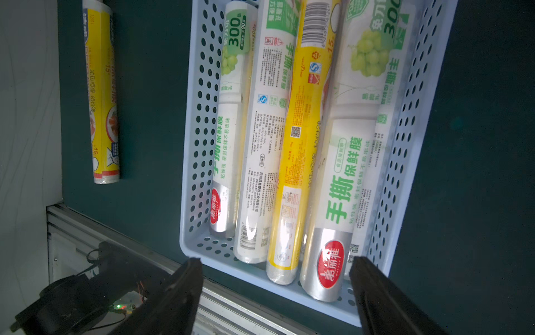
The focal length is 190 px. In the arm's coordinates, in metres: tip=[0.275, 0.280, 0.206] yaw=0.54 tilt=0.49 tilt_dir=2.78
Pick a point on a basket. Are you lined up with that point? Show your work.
Basket: at (199, 244)
Spot straight below the gripper: (311, 204)
Error right in the picture: about -0.158 m
Error up in the picture: about -0.074 m
Picture right, in the arm's axes = (cos(yaw), sin(yaw)) = (cos(0.54), sin(0.54)) = (0.858, 0.514)
Picture up, in the arm's axes = (-sin(yaw), cos(yaw)) = (-0.514, 0.858)
Move = error right * picture right + error up * picture up = -0.158 * (0.858, 0.514) + (-0.074) * (-0.514, 0.858) = (-0.098, -0.145) m
Target = tip + move = (0.275, 0.280) + (-0.098, -0.145) = (0.177, 0.135) m
Distance to move = sqrt((-0.098)^2 + (-0.145)^2) = 0.175 m
Lined up (within 0.02 m)? 0.175 >= 0.02, so no
